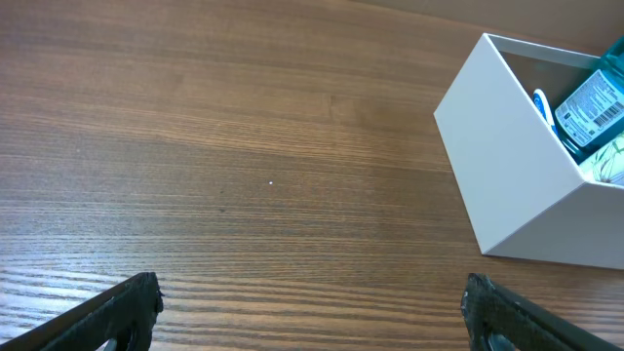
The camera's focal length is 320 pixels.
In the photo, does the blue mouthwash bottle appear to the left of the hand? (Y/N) N
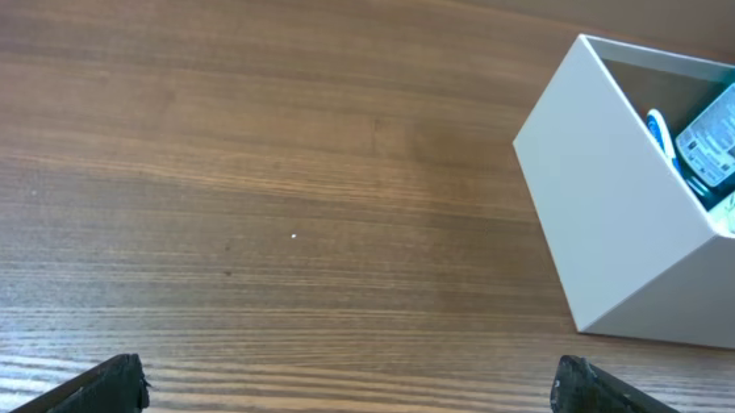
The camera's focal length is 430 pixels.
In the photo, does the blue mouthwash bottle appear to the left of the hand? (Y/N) N
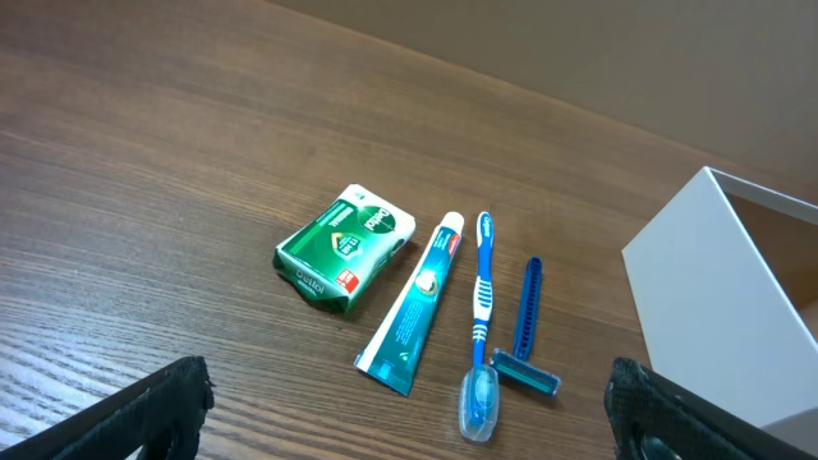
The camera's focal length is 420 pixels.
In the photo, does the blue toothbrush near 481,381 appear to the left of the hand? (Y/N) N
